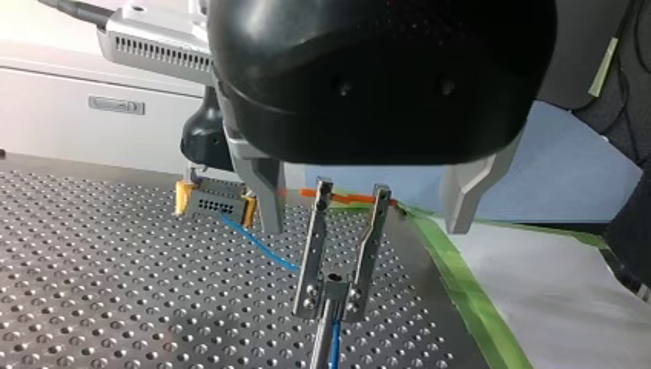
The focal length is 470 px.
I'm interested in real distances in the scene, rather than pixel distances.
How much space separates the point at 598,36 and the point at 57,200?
1073mm

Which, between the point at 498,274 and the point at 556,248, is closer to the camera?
the point at 498,274

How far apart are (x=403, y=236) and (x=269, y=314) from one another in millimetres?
253

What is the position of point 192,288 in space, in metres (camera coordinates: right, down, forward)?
(-0.116, 0.075, 0.393)

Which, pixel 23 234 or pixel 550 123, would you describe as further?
pixel 550 123

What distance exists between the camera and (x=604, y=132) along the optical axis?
1018 mm

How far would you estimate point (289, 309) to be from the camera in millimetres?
390

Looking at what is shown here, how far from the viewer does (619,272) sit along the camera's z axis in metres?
0.66

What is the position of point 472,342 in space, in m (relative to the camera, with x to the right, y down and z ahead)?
(0.119, 0.121, 0.395)

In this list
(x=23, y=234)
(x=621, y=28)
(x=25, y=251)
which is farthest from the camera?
(x=621, y=28)

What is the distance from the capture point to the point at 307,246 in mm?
192

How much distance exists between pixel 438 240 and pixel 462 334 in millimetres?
201

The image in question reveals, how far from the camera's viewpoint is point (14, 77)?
0.97 meters

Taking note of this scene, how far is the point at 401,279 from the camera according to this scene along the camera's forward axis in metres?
0.48

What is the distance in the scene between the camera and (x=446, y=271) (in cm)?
51.1

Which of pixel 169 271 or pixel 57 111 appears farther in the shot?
pixel 57 111

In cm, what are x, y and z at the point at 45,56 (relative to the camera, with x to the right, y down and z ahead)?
(-64.3, -32.2, 105.3)

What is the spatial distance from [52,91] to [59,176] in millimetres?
545

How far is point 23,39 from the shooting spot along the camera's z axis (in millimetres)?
1137

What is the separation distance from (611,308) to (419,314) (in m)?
0.27

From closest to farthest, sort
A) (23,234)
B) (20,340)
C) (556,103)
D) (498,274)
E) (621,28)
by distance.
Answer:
1. (20,340)
2. (23,234)
3. (498,274)
4. (621,28)
5. (556,103)

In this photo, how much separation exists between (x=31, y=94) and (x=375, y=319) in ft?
3.13

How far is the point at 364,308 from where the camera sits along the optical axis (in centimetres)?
20.5
